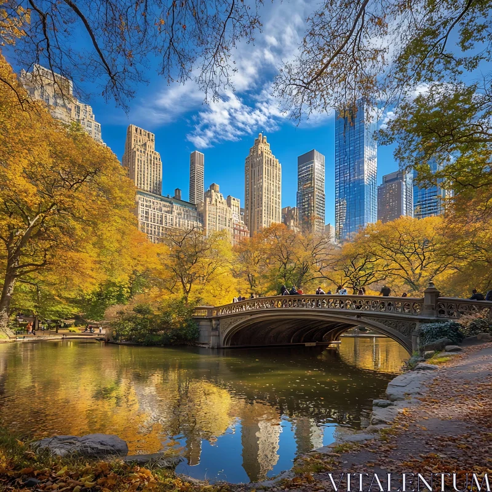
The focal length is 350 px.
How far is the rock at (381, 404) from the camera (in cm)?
678.9
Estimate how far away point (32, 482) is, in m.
3.582
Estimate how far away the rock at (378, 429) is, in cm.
521.1
